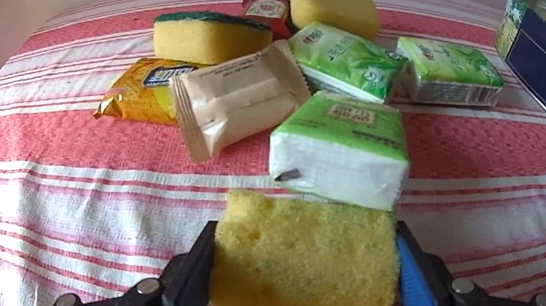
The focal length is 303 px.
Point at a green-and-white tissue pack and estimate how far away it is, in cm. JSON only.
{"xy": [343, 149], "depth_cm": 9.8}
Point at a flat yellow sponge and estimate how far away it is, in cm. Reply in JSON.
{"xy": [309, 276], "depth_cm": 9.3}
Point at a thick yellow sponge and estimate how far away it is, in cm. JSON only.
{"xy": [334, 9], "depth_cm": 20.0}
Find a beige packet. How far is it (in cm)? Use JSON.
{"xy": [235, 100], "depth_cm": 14.4}
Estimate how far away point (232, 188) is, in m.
0.140
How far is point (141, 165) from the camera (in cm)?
14.3
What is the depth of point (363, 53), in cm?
17.2
